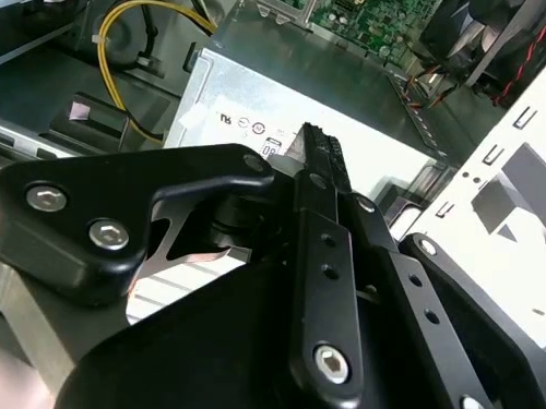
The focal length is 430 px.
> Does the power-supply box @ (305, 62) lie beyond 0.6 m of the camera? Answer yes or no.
No.
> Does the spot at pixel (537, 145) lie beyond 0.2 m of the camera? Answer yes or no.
Yes.
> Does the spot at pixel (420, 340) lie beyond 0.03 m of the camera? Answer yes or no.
Yes.
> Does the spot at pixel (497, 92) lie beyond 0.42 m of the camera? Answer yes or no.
No.
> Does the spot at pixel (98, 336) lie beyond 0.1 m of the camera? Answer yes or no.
No.
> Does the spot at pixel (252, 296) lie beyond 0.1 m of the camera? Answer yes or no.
No.
